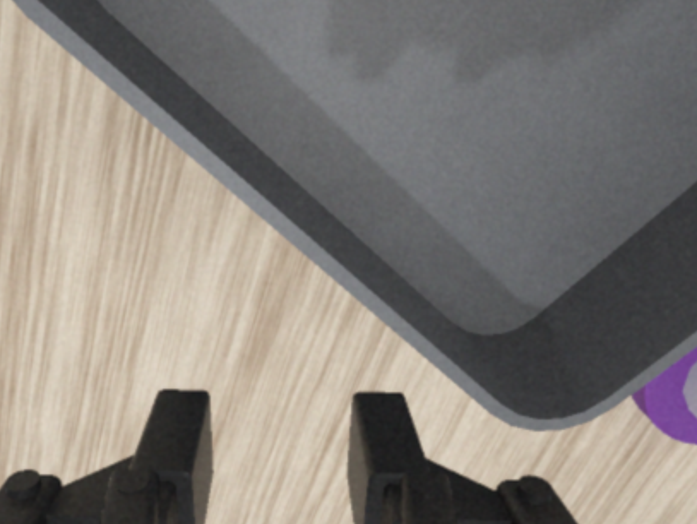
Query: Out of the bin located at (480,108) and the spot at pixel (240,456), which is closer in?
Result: The bin located at (480,108) is closer to the camera.
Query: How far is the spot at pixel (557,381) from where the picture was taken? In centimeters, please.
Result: That's 27.3 cm.
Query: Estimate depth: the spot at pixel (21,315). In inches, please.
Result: 11.4 in.
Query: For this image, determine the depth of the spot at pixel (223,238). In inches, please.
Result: Roughly 11.4 in from the viewpoint.
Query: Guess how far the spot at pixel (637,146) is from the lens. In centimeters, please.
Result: The spot at pixel (637,146) sits about 29.3 cm away.
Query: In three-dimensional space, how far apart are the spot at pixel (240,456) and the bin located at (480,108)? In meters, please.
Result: About 0.226 m, straight-line.
